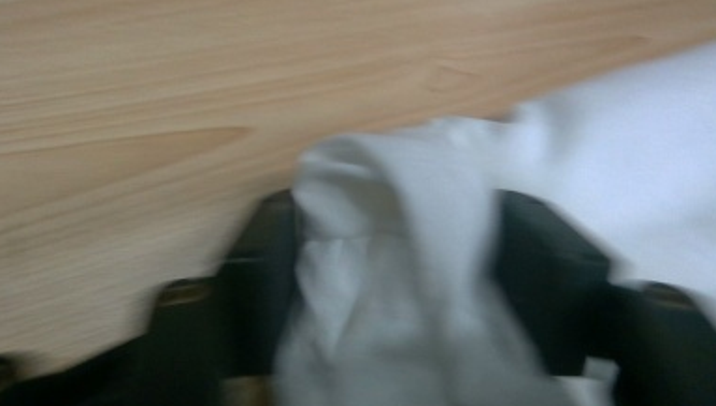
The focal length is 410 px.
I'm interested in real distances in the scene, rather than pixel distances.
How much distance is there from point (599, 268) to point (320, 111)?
9.1 cm

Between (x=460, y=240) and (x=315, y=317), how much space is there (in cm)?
3.8

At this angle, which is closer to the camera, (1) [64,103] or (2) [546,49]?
(1) [64,103]

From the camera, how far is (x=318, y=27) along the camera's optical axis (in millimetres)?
149

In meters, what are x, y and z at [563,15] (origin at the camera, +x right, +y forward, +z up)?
(0.089, 0.175, 0.081)

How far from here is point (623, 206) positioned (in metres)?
0.12

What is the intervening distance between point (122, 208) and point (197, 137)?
0.03m

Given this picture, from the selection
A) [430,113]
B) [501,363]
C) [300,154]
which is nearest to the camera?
[501,363]

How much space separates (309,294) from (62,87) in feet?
0.33

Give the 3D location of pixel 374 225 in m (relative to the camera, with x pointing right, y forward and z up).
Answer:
(0.004, 0.099, -0.005)

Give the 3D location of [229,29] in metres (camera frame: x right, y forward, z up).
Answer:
(-0.045, 0.142, 0.060)

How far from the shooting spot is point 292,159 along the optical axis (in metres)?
0.11

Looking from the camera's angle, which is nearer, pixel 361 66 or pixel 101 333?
pixel 101 333

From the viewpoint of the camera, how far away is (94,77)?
0.408ft

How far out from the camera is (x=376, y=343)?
8.8 centimetres

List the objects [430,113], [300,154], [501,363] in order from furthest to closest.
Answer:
[430,113], [300,154], [501,363]

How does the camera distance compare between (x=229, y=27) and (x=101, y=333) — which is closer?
(x=101, y=333)

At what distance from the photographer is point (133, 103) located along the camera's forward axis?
0.401 ft

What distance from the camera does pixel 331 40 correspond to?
0.482ft

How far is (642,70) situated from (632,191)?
0.230ft

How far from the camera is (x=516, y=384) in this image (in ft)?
0.27

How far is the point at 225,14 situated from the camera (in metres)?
0.14

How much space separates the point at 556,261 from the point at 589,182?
6.2 centimetres
